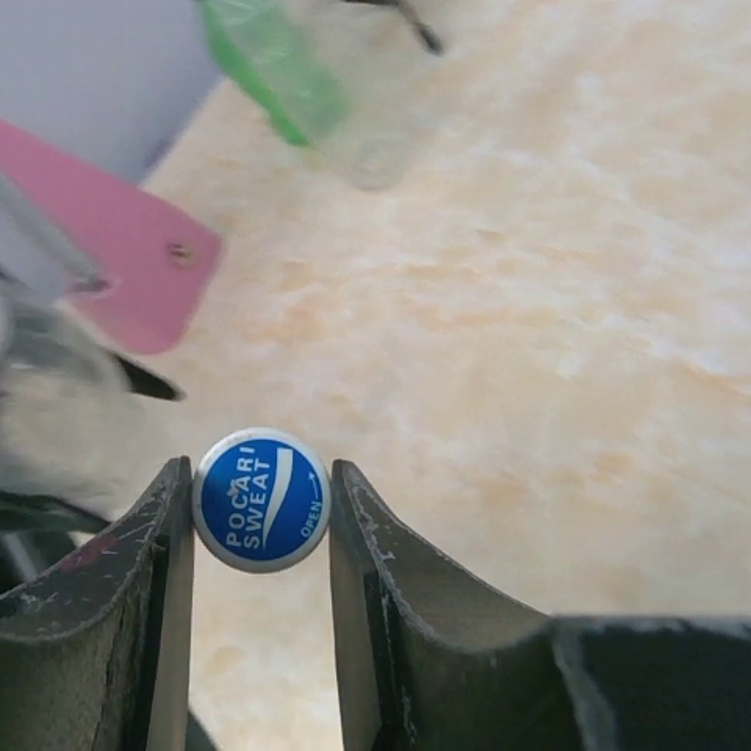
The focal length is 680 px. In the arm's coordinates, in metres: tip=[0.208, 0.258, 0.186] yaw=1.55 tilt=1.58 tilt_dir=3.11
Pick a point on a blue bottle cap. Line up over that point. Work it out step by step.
Blue bottle cap: pixel (260, 477)
Going straight down, the gripper lands at: (543, 677)
Gap right in the image ~ 0.007 m, ignoring height (the point only appears left of the landing spot because of the viewpoint)
Gap up in the image ~ -0.011 m, ignoring height (the point only appears above the landing spot because of the viewpoint)
Image right, in the arm's axes = (cos(yaw), sin(yaw)) = (cos(1.55), sin(1.55)) = (0.021, 1.000)
Image up, in the arm's axes = (-sin(yaw), cos(yaw)) = (-1.000, 0.021)
Move = gap right * image right + gap up * image up = 0.007 * (0.021, 1.000) + (-0.011) * (-1.000, 0.021) = (0.011, 0.007) m
Target = tip + move = (0.208, 0.258) + (0.011, 0.007) = (0.219, 0.265) m
Length of the move = sqrt(0.011**2 + 0.007**2) = 0.013 m
Lined up to begin with (within 0.02 m)? 0.013 < 0.02, so yes
